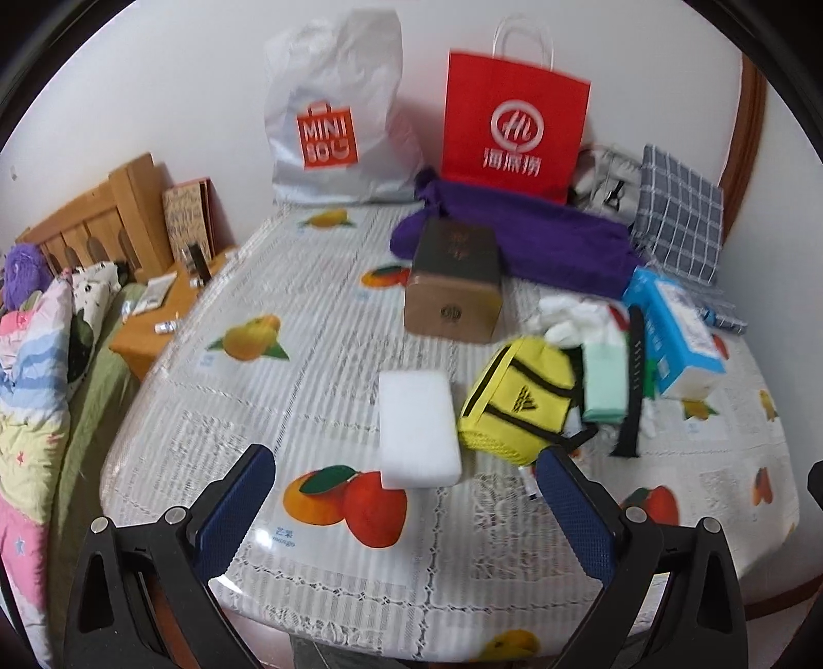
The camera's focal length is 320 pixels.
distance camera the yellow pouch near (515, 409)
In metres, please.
0.222
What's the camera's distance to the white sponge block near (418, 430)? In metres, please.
0.197
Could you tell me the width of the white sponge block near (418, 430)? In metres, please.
0.049
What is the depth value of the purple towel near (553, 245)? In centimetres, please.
41.7
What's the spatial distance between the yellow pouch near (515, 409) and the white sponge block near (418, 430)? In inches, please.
3.1
